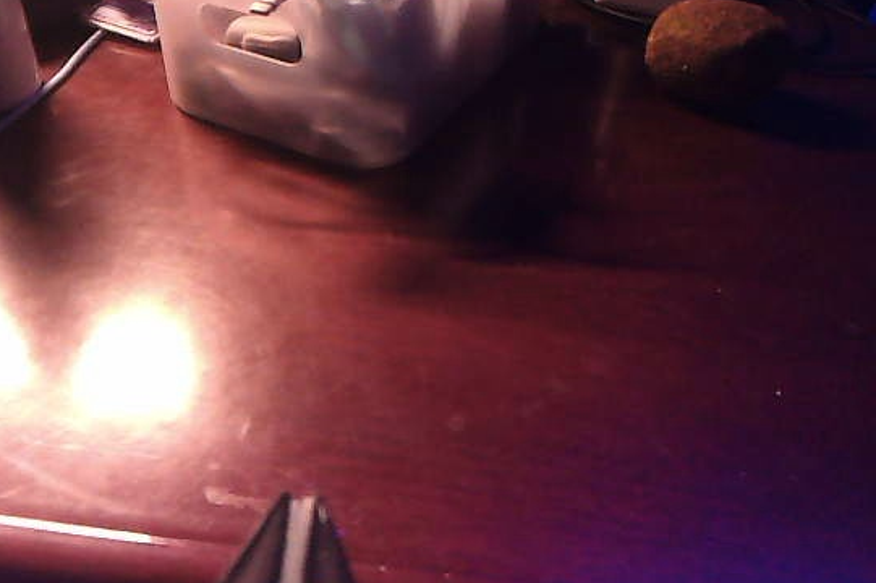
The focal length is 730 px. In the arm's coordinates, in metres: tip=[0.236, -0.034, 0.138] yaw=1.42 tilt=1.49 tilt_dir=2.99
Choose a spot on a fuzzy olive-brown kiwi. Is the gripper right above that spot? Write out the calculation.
Fuzzy olive-brown kiwi: at (714, 49)
Spot straight below the gripper: below the image
Offset right in the image ≈ 0.180 m
Offset up in the image ≈ 0.302 m
Image right, in the arm's axes = (cos(yaw), sin(yaw)) = (cos(1.42), sin(1.42)) = (0.150, 0.989)
Image up, in the arm's axes = (-sin(yaw), cos(yaw)) = (-0.989, 0.150)
Move = offset right × image right + offset up × image up = 0.180 × (0.150, 0.989) + 0.302 × (-0.989, 0.150) = (-0.272, 0.223) m
Target = tip + move = (0.236, -0.034) + (-0.272, 0.223) = (-0.036, 0.189) m
Distance to move = √((-0.272)² + 0.223²) = 0.352 m
Lined up (within 0.02 m)? 0.352 ≥ 0.02, so no
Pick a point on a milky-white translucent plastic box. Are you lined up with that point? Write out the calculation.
Milky-white translucent plastic box: at (374, 65)
Spot straight below the gripper: below the image
Offset right in the image ≈ 0.008 m
Offset up in the image ≈ 0.248 m
Image right, in the arm's axes = (cos(yaw), sin(yaw)) = (cos(1.42), sin(1.42)) = (0.150, 0.989)
Image up, in the arm's axes = (-sin(yaw), cos(yaw)) = (-0.989, 0.150)
Move = offset right × image right + offset up × image up = 0.008 × (0.150, 0.989) + 0.248 × (-0.989, 0.150) = (-0.244, 0.045) m
Target = tip + move = (0.236, -0.034) + (-0.244, 0.045) = (-0.008, 0.011) m
Distance to move = √((-0.244)² + 0.045²) = 0.248 m
Lined up (within 0.02 m)? 0.248 ≥ 0.02, so no
